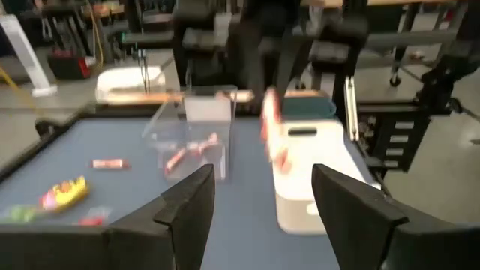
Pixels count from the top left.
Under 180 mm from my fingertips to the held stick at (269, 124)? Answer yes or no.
yes
